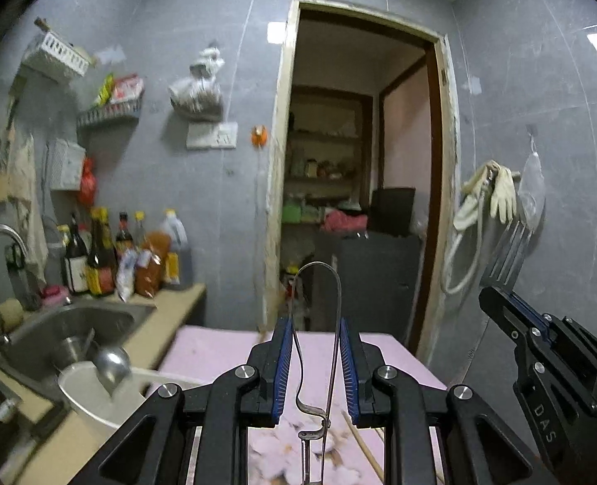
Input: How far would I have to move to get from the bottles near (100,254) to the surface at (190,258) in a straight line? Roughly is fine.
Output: ~12 in.
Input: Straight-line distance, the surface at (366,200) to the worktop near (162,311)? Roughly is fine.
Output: ~72 in.
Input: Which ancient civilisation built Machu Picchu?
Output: The Inca
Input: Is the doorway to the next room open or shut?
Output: Open
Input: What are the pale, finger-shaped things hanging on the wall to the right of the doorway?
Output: They look like a pair of gloves.
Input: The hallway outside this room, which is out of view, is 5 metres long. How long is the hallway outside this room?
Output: 5 metres
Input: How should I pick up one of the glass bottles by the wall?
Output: Grip its body firmly and keep it upright
